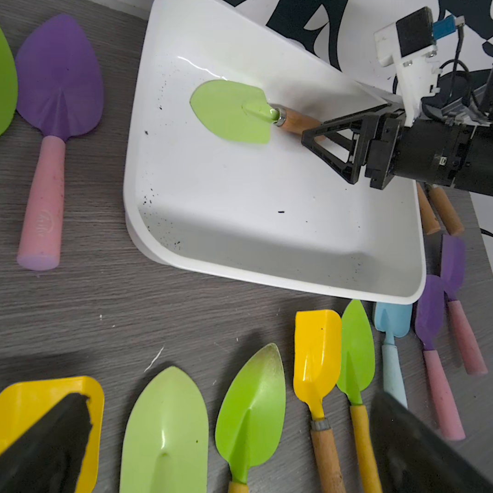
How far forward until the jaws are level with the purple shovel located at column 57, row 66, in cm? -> 24.4 centimetres
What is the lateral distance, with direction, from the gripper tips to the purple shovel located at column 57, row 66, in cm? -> left 14.5 centimetres
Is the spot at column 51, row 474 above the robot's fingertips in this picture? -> no
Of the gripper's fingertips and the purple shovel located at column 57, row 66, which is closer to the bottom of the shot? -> the gripper's fingertips
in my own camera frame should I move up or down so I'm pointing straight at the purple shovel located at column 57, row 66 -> up
